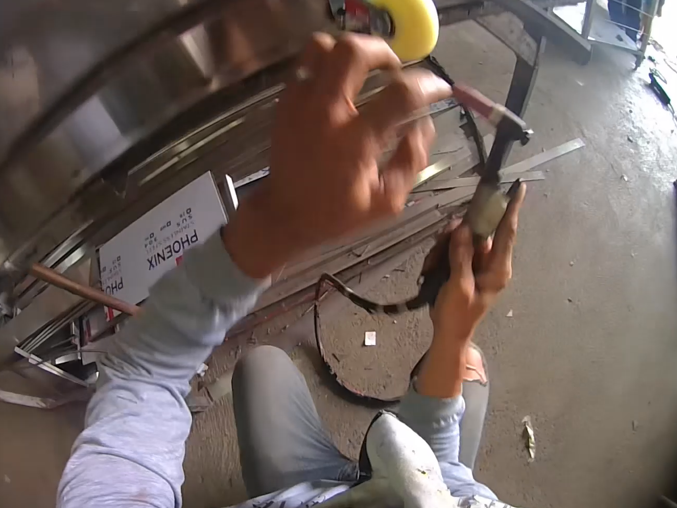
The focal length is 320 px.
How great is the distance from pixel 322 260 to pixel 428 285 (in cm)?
65.6

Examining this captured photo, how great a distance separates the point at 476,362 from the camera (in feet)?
1.761

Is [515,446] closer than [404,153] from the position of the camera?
No

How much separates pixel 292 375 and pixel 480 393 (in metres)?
0.366

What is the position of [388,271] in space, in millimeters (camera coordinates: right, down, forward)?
(151, 51, 952)

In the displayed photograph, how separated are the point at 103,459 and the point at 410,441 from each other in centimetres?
24.6

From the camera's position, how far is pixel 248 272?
0.233 metres

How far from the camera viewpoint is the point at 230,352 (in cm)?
95.2

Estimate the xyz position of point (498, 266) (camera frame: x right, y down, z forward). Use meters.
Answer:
(0.163, 0.012, 0.297)

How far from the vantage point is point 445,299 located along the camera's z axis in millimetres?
305

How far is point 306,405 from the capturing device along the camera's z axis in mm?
576

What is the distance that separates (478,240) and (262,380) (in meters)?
0.457

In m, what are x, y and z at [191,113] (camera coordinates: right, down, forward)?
(-0.132, -0.131, 0.254)

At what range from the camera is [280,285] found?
0.974 meters

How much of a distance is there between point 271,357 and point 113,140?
1.590 feet

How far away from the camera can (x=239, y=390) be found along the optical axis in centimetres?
57.0

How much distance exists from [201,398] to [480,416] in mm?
786

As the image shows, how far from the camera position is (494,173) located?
28.5cm

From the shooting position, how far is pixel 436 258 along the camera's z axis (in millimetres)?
345
